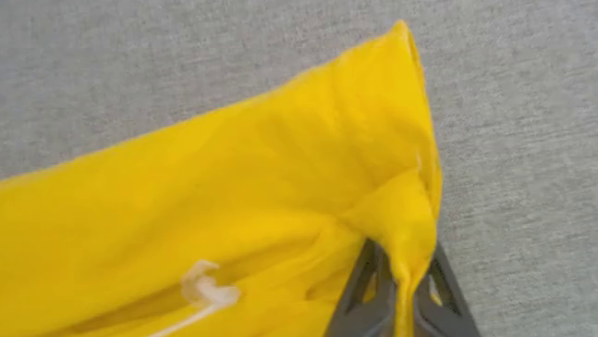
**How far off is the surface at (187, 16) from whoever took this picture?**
Around 15.2 centimetres.

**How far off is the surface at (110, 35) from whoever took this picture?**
Around 15.7 centimetres.

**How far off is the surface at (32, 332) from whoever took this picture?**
Around 12.8 centimetres.

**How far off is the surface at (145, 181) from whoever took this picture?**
Around 12.7 centimetres.

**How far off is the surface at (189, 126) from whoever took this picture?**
Around 12.8 centimetres.

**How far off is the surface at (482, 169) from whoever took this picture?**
Around 11.9 centimetres.

